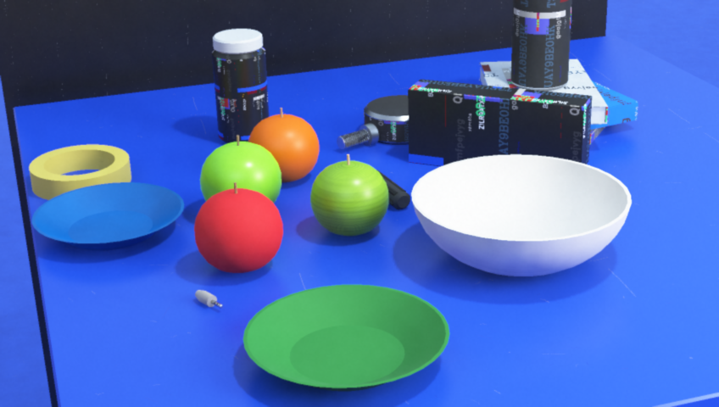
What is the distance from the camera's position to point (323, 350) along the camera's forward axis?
0.946 m

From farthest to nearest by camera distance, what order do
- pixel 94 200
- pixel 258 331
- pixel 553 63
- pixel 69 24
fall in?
pixel 69 24 > pixel 553 63 > pixel 94 200 > pixel 258 331

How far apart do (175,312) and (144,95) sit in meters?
0.610

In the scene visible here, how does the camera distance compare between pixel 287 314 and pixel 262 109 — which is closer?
pixel 287 314

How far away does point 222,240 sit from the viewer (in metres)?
1.043

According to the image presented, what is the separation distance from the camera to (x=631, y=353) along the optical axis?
3.074 feet

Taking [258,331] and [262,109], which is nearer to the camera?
[258,331]

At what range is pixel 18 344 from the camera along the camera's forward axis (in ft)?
9.232

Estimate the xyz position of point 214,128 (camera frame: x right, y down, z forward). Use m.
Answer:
(-0.175, -0.091, 1.442)

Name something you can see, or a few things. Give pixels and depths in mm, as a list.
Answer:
- bolt (359,136): 1357 mm
- plate (108,214): 1203 mm

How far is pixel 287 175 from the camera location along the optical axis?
4.103 feet

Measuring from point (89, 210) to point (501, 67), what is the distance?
0.536 metres

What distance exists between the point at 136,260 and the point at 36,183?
0.210 meters

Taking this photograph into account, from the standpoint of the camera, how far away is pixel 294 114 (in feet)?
4.865

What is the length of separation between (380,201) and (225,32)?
0.357m

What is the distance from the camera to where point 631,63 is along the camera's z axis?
1.638 m

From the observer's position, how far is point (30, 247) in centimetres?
166.8

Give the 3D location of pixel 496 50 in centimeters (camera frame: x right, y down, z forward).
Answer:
(19.7, -22.0, 171.3)
